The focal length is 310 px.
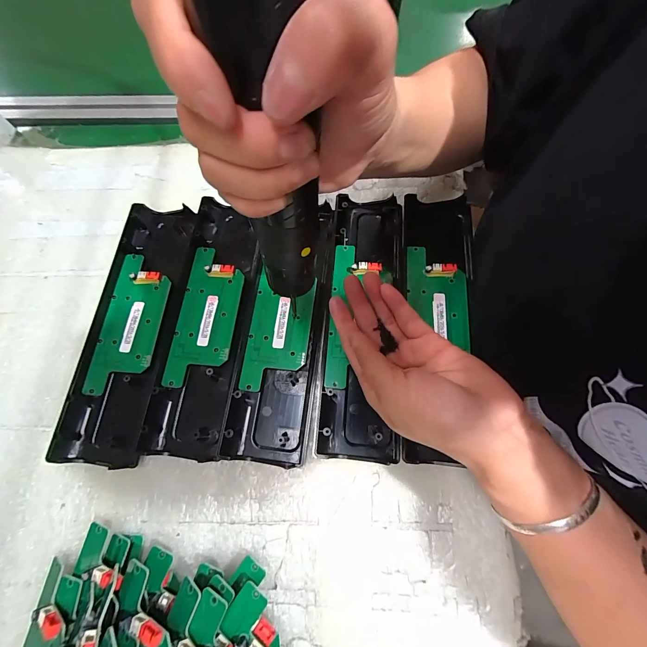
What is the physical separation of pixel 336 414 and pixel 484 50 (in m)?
0.310

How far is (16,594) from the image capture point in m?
0.236

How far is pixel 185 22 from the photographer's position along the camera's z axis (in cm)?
8.9

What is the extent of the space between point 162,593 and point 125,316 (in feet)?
0.734

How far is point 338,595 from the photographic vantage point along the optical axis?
0.226 m

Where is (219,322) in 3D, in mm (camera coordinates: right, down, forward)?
(-96, -1, 287)

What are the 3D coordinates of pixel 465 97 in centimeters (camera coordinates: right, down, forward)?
(10.5, -16.8, 22.9)

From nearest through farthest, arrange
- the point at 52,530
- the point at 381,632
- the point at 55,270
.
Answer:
the point at 381,632, the point at 52,530, the point at 55,270

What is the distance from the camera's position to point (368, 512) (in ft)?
0.799

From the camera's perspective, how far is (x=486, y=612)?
0.217m

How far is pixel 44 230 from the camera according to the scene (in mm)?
341

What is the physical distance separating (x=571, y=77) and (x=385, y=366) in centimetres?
19.9

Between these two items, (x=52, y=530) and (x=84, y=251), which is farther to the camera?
(x=84, y=251)

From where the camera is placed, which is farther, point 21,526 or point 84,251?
point 84,251

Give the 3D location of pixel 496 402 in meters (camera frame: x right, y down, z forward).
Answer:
(0.099, 0.046, 0.178)

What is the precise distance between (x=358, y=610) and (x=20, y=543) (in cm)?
27.0

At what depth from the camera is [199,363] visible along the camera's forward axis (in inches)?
10.87

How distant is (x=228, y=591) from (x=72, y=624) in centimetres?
10.9

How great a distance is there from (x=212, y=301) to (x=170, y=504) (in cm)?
17.4

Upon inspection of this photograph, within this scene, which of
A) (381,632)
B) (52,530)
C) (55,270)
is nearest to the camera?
(381,632)

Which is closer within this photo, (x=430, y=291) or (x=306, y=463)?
(x=306, y=463)

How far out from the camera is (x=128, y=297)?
0.977ft

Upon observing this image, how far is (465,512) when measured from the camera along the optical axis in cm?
23.6
